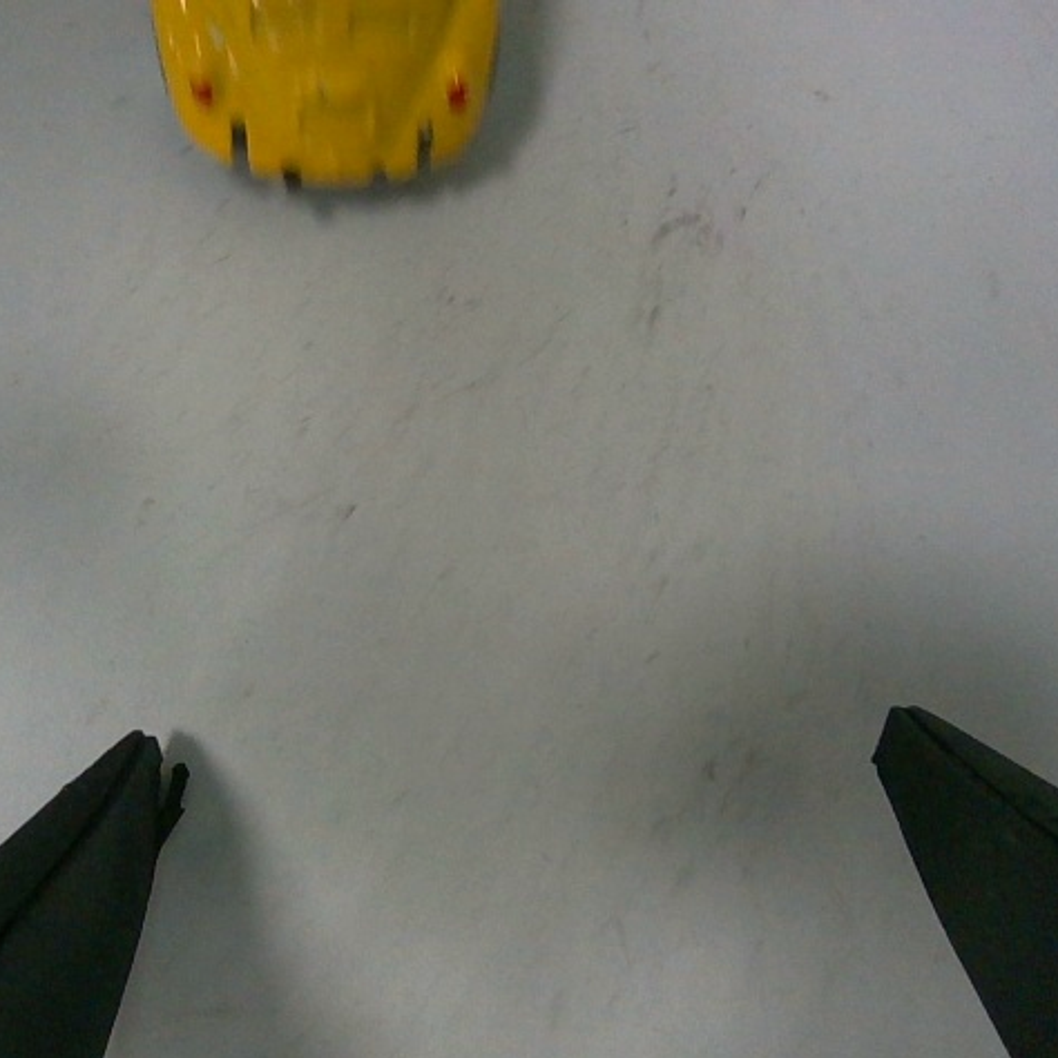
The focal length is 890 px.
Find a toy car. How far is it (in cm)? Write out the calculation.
Location: (326, 92)
Opposite edges: (170, 93), (489, 93)
Span in pixels = 489 - 170 = 319 px
True span ≈ 4.1 cm
Depth = focal length · true span / span in pixels = 890 · 4.1 / 319 = 11.4 cm
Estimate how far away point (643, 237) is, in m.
0.130
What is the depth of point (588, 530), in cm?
11.8
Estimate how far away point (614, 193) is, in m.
0.131
